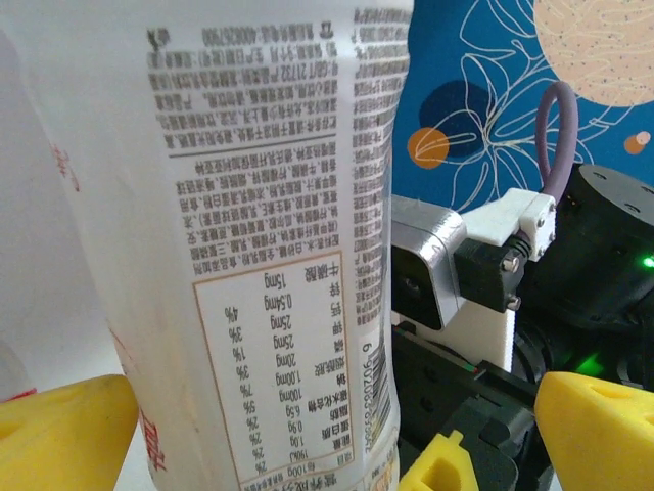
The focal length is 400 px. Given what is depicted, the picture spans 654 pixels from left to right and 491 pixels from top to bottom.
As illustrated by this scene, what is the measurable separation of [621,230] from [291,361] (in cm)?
15.7

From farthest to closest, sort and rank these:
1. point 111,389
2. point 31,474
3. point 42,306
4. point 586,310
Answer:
point 42,306 → point 586,310 → point 111,389 → point 31,474

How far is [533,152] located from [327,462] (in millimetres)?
606

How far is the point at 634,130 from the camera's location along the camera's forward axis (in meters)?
0.54

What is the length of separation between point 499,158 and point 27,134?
56.0 cm

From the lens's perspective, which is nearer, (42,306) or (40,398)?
(40,398)

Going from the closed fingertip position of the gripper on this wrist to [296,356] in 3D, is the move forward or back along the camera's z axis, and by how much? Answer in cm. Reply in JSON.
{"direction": "back", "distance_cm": 2.2}

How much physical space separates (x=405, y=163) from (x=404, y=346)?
19.25 inches

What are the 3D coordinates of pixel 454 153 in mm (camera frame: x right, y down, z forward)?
(190, -136, 601)

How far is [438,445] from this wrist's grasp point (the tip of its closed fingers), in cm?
5.0

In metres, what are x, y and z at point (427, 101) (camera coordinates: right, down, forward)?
(0.148, -0.211, 0.590)

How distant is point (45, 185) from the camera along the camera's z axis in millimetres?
285

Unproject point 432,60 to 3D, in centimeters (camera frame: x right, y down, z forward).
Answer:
(15.2, -26.5, 57.5)

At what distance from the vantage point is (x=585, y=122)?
21.67 inches

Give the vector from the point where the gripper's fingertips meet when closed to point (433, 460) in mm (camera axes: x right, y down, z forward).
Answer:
(29, 28, 23)

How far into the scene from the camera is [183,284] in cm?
6.2

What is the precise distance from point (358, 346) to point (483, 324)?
0.297ft

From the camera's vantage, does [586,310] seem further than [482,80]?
No

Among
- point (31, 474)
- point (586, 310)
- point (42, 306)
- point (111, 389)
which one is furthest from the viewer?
point (42, 306)

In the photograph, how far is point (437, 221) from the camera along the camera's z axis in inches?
4.95

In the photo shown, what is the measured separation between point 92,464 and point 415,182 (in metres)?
0.59

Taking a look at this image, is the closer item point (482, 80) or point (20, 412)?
point (20, 412)

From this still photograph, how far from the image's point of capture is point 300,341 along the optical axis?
0.232 ft

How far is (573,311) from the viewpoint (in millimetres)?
184

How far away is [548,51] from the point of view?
0.54m

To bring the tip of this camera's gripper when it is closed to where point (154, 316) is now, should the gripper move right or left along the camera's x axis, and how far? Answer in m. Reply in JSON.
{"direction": "left", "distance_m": 0.030}

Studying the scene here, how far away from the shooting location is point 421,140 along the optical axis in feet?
1.99
